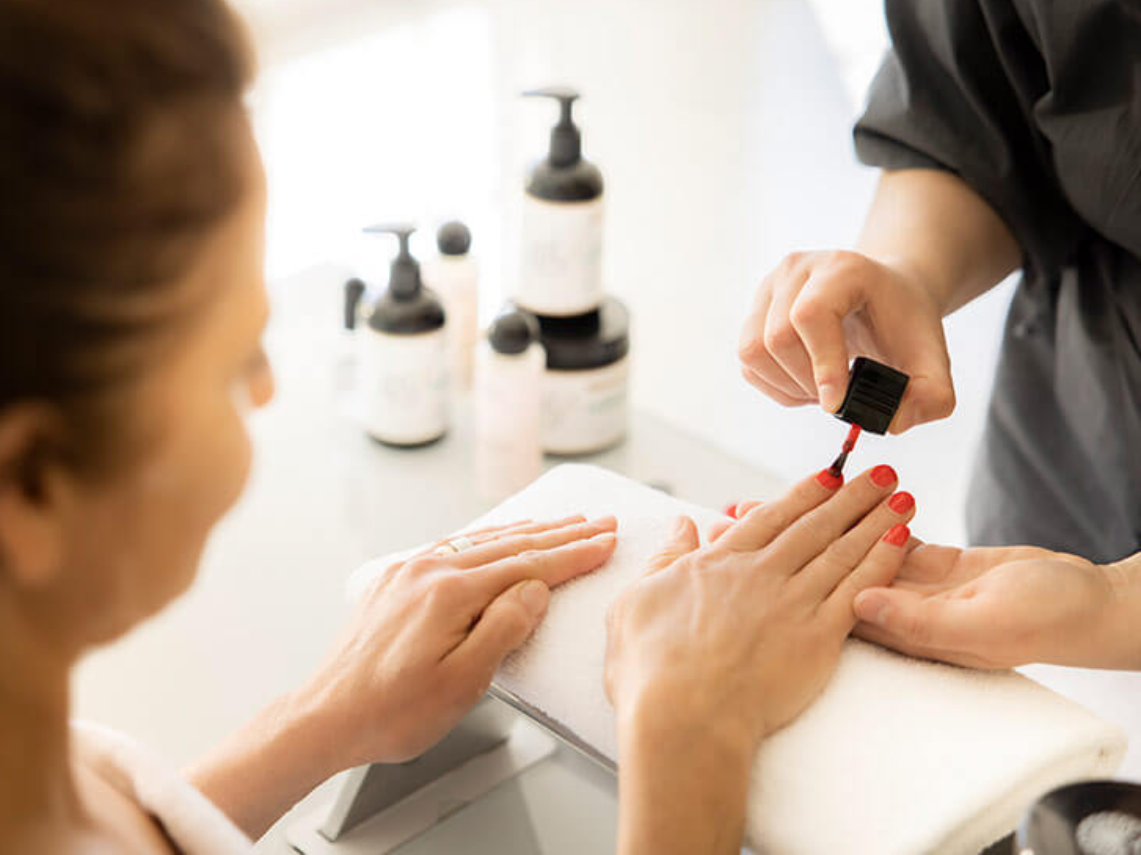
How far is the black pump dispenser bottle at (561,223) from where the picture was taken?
147.8 cm
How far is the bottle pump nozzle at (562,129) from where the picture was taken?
146.6 cm
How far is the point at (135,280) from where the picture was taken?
86.6 cm
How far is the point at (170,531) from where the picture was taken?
91.5 cm
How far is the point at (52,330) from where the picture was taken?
85.1 cm
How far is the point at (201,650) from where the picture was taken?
137.0 cm
